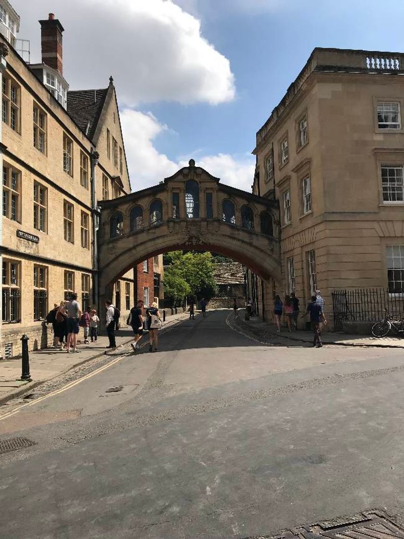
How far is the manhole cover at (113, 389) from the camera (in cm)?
916.4
